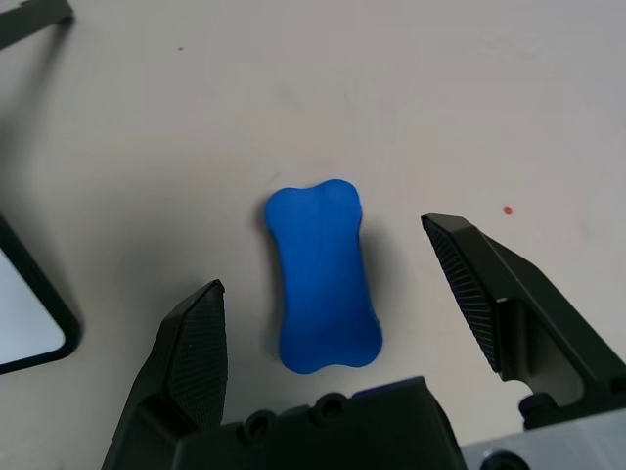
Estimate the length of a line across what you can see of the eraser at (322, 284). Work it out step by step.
Actual span ≈ 6.7 cm
Opposite edges: (310, 187), (333, 364)
Apparent span = sqrt((333 - 310)^2 + (364 - 187)^2) = 178 px
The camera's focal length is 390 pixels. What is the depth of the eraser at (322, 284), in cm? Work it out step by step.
Distance from the camera = focal length * actual span / apparent span = 390 * 6.7 / 178 = 14.7 cm
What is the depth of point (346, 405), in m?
0.07
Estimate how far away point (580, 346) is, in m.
0.07
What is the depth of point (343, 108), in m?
0.16
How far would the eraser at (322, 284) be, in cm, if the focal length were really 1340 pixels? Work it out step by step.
Distance from the camera = focal length * actual span / apparent span = 1340 * 6.7 / 178 = 50.4 cm
